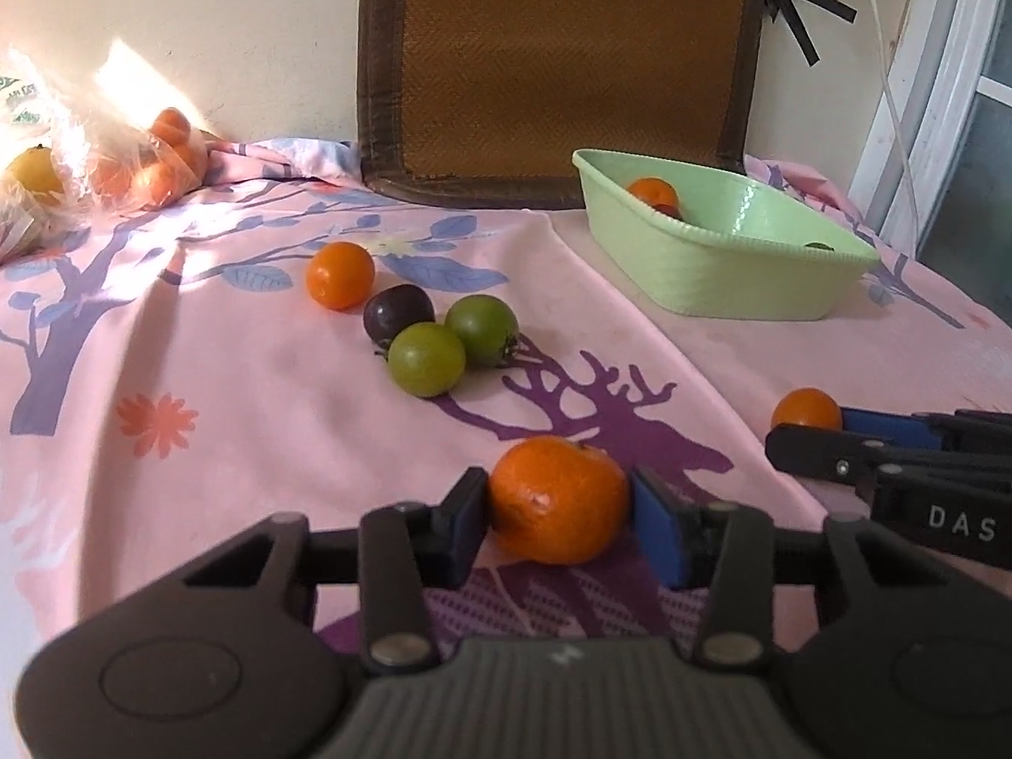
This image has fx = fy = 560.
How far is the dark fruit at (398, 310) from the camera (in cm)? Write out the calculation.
Real span ≈ 2.9 cm
Edges: (365, 331), (426, 294)
Span in the image = √((426 - 365)² + (331 - 294)²) = 71 px
Distance from the camera = focal length × real span / span in the image = 560 × 2.9 / 71 = 22.9 cm
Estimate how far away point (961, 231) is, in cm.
57.8
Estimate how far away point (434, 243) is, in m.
0.32
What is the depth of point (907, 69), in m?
0.58
